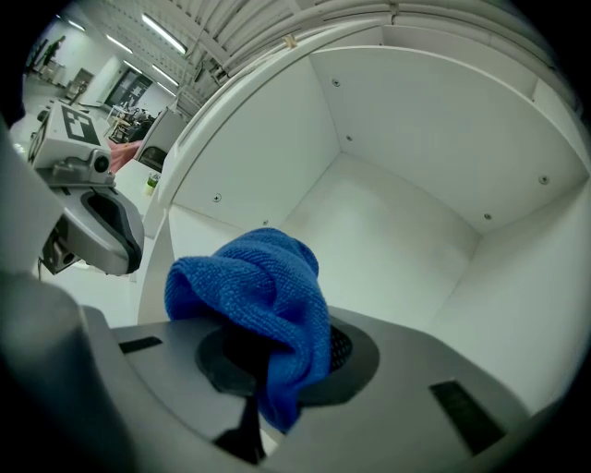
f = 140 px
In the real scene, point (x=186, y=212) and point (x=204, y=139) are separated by 10.3 cm, point to point.
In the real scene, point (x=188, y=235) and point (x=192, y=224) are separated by 2.7 cm, point to point.
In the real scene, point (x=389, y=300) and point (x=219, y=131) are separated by 38.0 cm, point to point.
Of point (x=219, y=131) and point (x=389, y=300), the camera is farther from point (x=389, y=300).
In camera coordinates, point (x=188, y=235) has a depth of 14.4 cm.
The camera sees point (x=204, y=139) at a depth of 13.6 cm.
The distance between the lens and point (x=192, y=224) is 16.4 cm.
